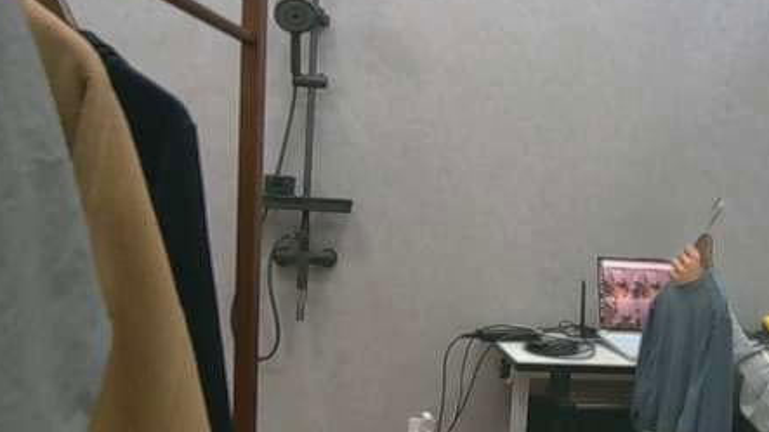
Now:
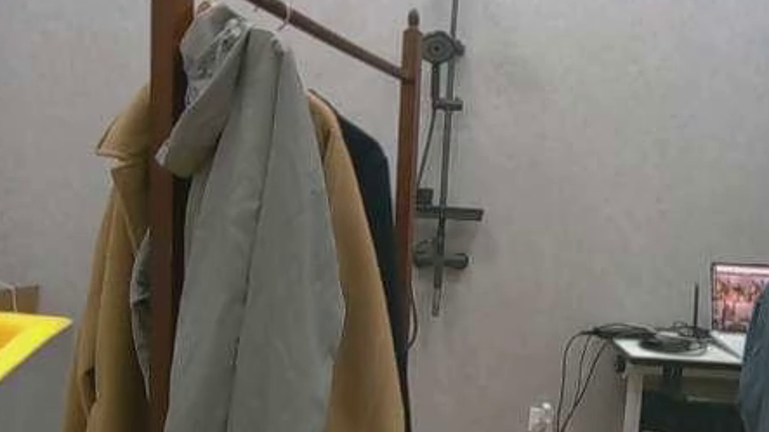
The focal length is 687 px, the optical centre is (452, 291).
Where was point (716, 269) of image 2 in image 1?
[602, 265]
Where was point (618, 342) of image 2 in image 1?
[503, 345]
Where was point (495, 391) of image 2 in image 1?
[370, 401]
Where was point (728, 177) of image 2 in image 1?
[612, 168]
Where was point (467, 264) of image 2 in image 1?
[336, 261]
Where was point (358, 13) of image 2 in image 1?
out of view
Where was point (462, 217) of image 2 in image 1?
[329, 209]
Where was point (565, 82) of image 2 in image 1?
[441, 61]
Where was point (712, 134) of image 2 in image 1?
[596, 121]
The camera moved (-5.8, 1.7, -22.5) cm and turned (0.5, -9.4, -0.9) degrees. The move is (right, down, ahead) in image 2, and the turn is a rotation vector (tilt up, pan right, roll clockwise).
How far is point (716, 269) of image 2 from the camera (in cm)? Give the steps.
Same point in image 1: (602, 265)
Lens distortion: small
With the camera's turn undone = (602, 265) rotated by (-0.5, 9.4, 0.9) degrees = (726, 273)
Shift in x = 726 - 716 = 10 px
Pixels from centre = 726 - 452 = 274 px
Depth = (focal length * move right - pixels from centre * move ahead) / shift = (687 * (-5.8) - 274 * (-22.5)) / 10 = (-3984.6 - (-6165)) / 10 = 2180.4 / 10 = 218.0 cm
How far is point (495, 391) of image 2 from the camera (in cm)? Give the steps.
Same point in image 1: (370, 401)
Lens distortion: small
With the camera's turn undone = (370, 401) rotated by (-0.5, 9.4, 0.9) degrees = (481, 406)
Shift in y = 406 - 391 = 15 px
Pixels from centre = 406 - 291 = 115 px
Depth = (focal length * move down - pixels from centre * move ahead) / shift = (687 * 1.7 - 115 * (-22.5)) / 15 = (1167.9 - (-2587.5)) / 15 = 3755.4 / 15 = 250.4 cm
